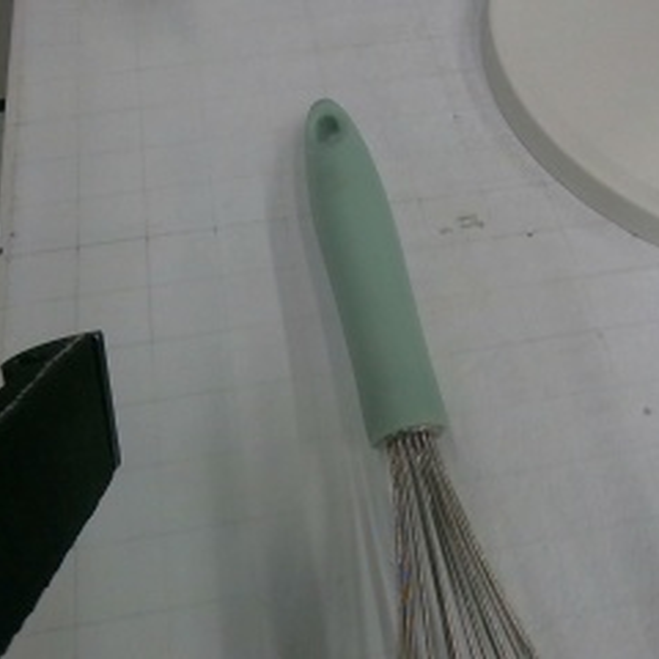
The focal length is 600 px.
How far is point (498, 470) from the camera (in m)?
0.172
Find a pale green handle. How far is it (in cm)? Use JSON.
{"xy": [399, 391], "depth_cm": 15.4}
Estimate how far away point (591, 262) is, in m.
0.201
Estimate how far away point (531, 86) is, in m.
0.220
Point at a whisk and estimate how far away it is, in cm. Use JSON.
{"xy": [459, 624], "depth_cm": 15.6}
